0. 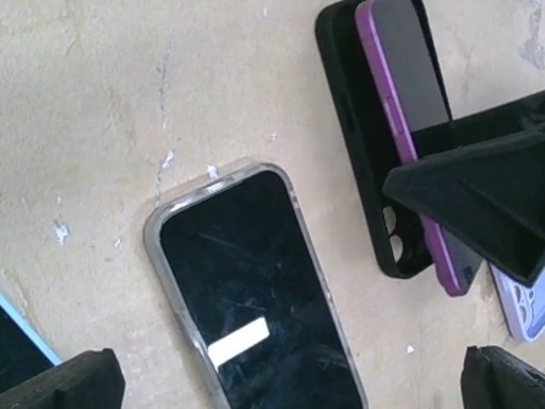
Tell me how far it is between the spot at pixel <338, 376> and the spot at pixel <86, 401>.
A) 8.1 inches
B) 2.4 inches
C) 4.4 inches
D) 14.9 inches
A
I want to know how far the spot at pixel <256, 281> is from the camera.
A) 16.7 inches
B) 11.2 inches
B
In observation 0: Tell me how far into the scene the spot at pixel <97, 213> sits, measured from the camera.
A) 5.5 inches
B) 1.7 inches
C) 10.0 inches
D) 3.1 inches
C
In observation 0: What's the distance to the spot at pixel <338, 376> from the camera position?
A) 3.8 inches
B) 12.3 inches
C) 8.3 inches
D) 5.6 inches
B
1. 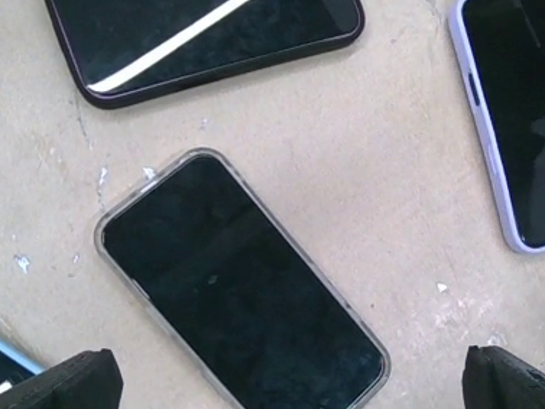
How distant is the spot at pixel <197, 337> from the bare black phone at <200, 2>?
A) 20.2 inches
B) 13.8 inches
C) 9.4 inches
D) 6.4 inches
D
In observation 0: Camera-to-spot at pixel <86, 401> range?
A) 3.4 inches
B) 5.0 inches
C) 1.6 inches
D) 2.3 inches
B
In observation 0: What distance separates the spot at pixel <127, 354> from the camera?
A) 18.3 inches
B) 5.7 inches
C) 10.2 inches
C
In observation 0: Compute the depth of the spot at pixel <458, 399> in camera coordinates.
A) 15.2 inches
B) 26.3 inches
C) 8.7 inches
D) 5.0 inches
A
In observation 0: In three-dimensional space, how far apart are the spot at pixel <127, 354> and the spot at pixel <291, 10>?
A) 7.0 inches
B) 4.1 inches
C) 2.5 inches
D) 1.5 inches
A
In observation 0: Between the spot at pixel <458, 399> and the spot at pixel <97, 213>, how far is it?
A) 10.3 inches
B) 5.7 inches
A
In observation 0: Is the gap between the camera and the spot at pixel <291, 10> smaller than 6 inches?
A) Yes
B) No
B
